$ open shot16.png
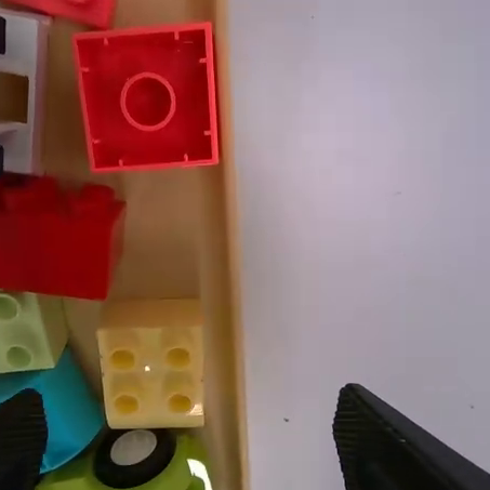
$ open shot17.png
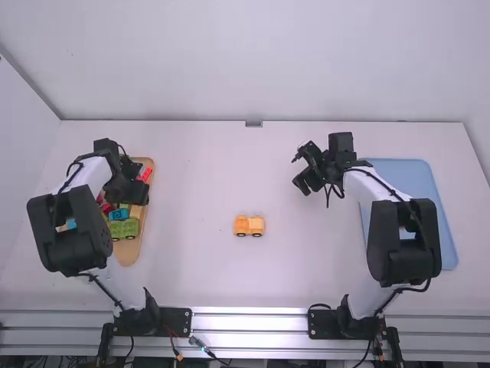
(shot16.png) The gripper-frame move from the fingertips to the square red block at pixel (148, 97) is 0.4 inches to the left, 2.5 inches up and 1.5 inches forward.
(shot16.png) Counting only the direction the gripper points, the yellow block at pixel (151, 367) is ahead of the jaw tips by 1.2 inches.
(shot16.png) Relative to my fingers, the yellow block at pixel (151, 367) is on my left.
